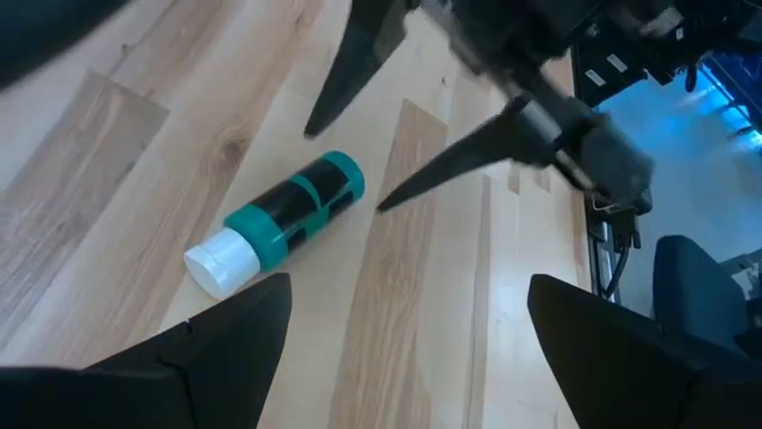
Can I get the width of the bottle (millimeters)? A rough figure will do.
Answer:
31
what length is the bottle
In millimeters, please. A rough figure will do.
Answer:
102
So how far away from us is the bottle in this picture (millimeters)? A rough figure will do.
Answer:
184
